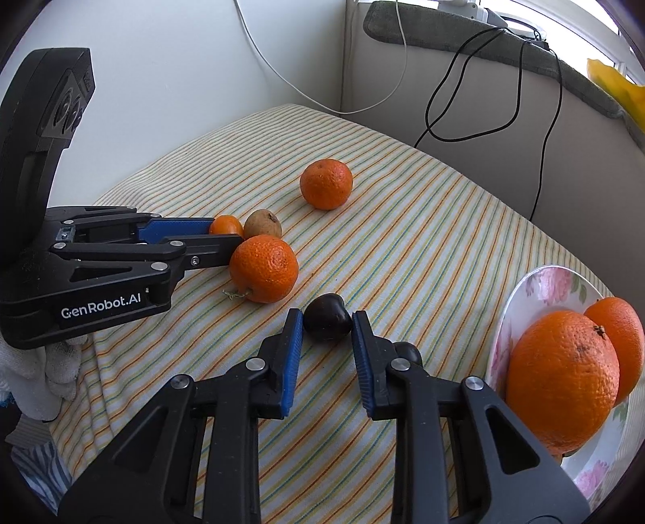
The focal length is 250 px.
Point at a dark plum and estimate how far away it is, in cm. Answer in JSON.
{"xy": [327, 317], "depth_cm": 11.4}
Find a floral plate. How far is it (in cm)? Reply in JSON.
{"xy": [536, 290], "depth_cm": 10.9}
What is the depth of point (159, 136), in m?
0.23
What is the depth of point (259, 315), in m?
0.13
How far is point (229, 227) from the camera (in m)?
0.15
